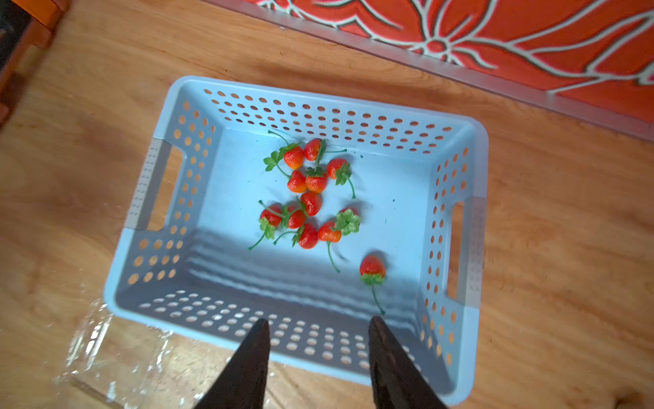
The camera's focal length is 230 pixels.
Query: How far are you from the small red green-capped strawberry located at (371,269)? Measure from the fingertips. (Unit: mm) Tell me briefly.
Result: Estimated at 161 mm.
Query: Report fingertip-to-light-blue perforated basket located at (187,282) range. (Unit: mm) Answer in a sentence.
Result: The gap is 238 mm.
